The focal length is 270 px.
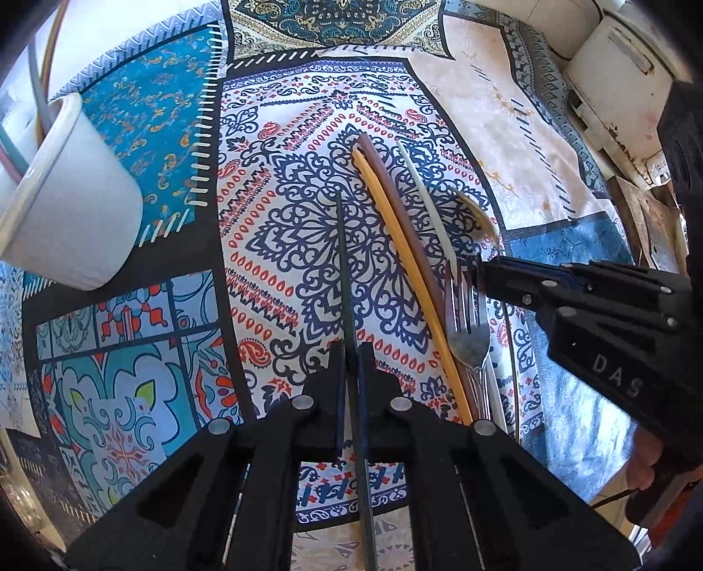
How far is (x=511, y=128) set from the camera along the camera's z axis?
0.620 feet

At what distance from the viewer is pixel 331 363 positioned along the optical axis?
10.3cm

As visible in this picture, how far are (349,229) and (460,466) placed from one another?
0.122 meters

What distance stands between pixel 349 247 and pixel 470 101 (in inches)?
7.55

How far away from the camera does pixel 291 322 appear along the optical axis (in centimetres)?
13.0

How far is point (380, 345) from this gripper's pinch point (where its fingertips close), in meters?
0.015

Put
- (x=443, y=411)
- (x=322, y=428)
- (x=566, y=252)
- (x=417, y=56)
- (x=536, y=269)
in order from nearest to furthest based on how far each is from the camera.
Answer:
(x=322, y=428) < (x=536, y=269) < (x=443, y=411) < (x=566, y=252) < (x=417, y=56)

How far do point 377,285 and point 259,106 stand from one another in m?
0.154

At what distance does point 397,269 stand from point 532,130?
225mm

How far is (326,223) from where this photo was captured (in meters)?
0.144

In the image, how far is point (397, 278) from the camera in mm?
142

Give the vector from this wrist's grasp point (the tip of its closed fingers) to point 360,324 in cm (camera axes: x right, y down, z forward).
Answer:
(0.4, -1.5, 0.3)

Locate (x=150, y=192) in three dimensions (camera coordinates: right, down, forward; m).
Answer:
(-0.133, -0.061, 0.135)

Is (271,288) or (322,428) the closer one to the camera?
(322,428)

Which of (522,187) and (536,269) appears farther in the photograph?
(522,187)

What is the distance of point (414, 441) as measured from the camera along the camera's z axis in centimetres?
6.2

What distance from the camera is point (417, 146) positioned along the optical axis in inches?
6.46

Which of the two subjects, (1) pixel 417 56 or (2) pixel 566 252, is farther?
(1) pixel 417 56

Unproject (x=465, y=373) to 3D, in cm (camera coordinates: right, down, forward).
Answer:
(6.1, 4.8, 13.1)

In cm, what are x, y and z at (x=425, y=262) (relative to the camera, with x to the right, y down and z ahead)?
(4.0, -1.2, 14.3)

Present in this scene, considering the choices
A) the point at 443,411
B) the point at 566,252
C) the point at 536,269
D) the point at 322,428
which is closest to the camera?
the point at 322,428

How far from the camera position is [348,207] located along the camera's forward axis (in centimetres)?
14.8

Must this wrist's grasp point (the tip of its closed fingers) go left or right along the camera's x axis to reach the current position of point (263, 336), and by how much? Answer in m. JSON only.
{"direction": "left", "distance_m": 0.043}

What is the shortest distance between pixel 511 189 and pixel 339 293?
14.9 centimetres

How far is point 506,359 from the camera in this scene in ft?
0.457

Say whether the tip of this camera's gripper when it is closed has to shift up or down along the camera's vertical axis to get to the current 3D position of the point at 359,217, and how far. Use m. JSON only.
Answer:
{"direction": "up", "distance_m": 0.072}

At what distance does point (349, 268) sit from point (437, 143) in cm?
11.6
